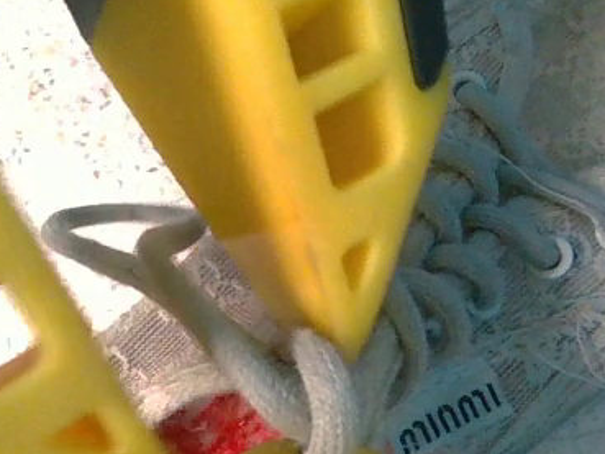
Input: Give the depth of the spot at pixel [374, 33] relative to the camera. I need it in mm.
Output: 70 millimeters
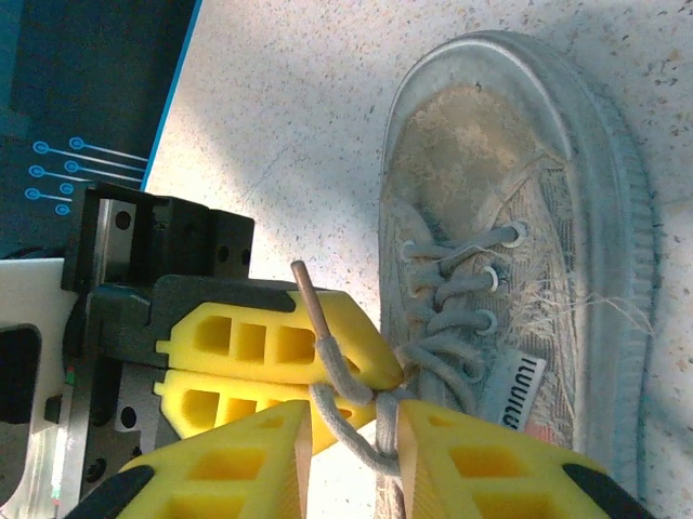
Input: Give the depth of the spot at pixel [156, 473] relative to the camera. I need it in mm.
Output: 62 millimeters
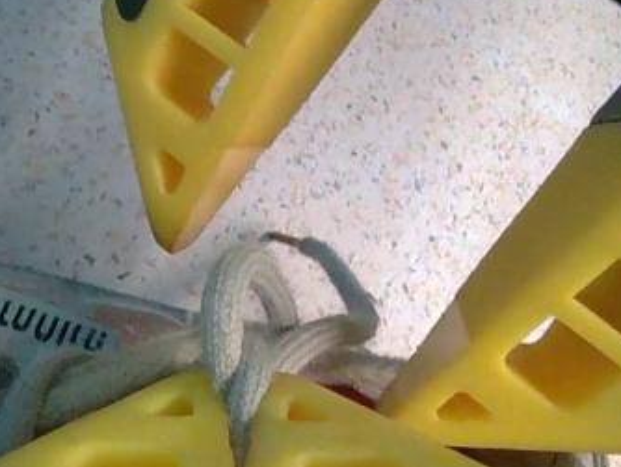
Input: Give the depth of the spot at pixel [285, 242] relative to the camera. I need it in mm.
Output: 225 millimeters
